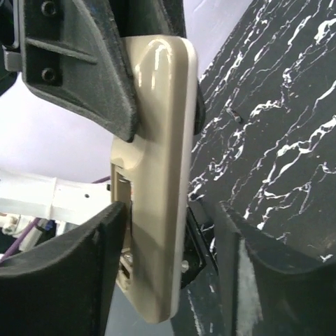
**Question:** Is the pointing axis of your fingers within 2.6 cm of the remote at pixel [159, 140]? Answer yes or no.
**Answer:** no

